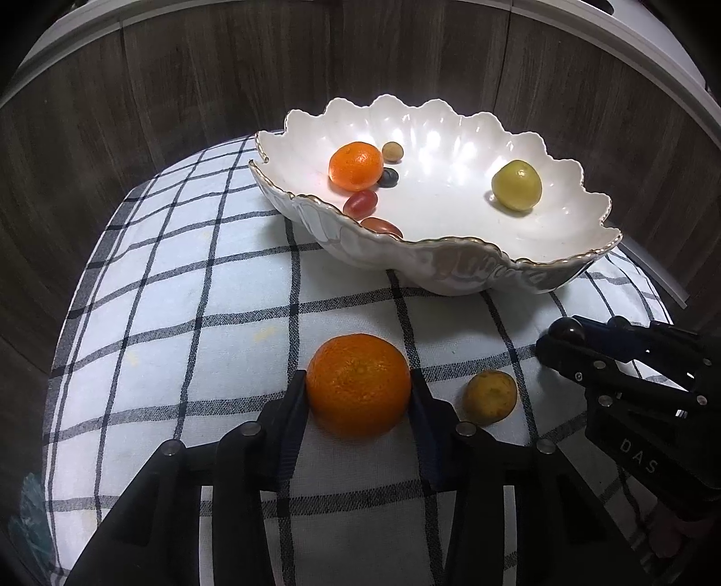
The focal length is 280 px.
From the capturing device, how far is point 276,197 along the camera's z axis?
136 mm

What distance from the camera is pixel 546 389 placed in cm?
12.5

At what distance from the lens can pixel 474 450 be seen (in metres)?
0.065

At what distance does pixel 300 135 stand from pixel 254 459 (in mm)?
244

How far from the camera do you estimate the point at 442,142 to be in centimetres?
26.1

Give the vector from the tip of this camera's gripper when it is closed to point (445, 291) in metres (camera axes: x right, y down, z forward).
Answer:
(0.045, -0.042, 0.003)

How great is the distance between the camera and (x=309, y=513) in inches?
3.63

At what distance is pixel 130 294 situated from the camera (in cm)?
15.9

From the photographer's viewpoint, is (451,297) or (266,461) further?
(451,297)

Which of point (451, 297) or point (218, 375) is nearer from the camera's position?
point (218, 375)

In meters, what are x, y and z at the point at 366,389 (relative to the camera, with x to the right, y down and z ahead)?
(0.003, 0.029, 0.095)

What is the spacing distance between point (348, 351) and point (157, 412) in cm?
11.2

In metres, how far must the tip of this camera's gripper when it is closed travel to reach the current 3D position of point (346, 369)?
0.035

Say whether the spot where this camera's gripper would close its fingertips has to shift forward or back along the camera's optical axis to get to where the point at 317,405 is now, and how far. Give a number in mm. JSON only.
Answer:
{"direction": "back", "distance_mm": 33}

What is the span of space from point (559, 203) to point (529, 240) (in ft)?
0.198

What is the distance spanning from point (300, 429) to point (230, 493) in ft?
0.142

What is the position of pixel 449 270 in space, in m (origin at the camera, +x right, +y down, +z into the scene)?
(0.037, -0.014, 0.107)

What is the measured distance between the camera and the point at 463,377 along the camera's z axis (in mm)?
133

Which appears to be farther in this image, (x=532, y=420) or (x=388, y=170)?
(x=388, y=170)

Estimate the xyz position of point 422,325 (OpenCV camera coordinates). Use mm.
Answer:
(37, 11, 153)

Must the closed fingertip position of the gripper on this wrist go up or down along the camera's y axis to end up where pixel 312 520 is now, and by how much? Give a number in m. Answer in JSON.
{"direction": "down", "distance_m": 0.055}

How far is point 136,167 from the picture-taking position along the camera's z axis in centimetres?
28.5

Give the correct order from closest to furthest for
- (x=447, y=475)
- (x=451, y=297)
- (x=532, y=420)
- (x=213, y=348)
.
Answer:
(x=447, y=475) < (x=532, y=420) < (x=213, y=348) < (x=451, y=297)

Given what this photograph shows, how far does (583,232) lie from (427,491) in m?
0.198

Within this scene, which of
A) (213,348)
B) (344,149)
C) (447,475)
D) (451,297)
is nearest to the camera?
(447,475)

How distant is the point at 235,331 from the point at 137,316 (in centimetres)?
8.4

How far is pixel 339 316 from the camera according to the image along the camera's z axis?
0.512 ft
